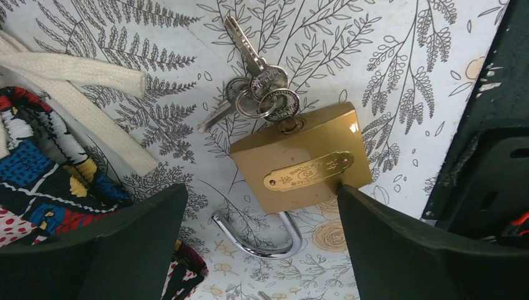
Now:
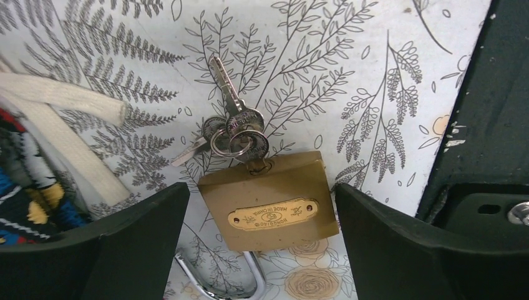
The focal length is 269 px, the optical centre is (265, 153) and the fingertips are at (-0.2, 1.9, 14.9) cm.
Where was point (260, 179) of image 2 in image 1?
[292, 138]
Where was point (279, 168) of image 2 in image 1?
[311, 125]
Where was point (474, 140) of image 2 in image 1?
[511, 82]
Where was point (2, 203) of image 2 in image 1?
[44, 180]
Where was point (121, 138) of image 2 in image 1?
[143, 109]
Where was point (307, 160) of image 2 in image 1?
[339, 113]
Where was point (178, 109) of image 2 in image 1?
[197, 74]
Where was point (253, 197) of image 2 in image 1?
[288, 156]
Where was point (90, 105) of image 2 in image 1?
[110, 79]
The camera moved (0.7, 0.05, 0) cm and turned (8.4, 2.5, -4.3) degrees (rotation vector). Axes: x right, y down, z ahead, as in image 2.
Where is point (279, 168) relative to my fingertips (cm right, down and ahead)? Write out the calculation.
Match in image 1: (311, 125)
Lens distortion: too large to triangulate
Depth by eye ≈ 13.4 cm
Right of the camera = (x - centre x) × depth / focal length = (279 - 265) × 13.4 / 269 = 0.7 cm
Down from the camera = (y - centre y) × depth / focal length = (168 - 153) × 13.4 / 269 = 0.7 cm
Offset = (right, down, depth) - fingertips = (0.7, 0.7, 13.4) - (-0.2, 1.9, 14.9) = (0.9, -1.2, -1.5) cm
Would closing now pinch that exact spot? no
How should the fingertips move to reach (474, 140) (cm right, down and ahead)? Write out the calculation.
Match in image 1: (511, 82)
Lens distortion: small
With the camera's turn undone = (511, 82) rotated by (-8.4, -2.5, 4.3) degrees = (488, 142)
Disparity in x = 488 - 474 = 14 px
Pixels from centre = 488 - 265 = 223 px
Depth = (focal length × move right - pixels from centre × move ahead) / disparity = (269 × 0.7 - 223 × 0) / 14 = (188.3 - 0) / 14 = 188.3 / 14 = 13.5 cm
Right of the camera = (x - centre x) × depth / focal length = (474 - 265) × 13.5 / 269 = 10.5 cm
Down from the camera = (y - centre y) × depth / focal length = (140 - 153) × 13.5 / 269 = -0.7 cm
Offset = (right, down, depth) - fingertips = (10.5, -0.7, 13.5) - (-0.2, 1.9, 14.9) = (10.7, -2.6, -1.4) cm
Would closing now pinch that exact spot? no
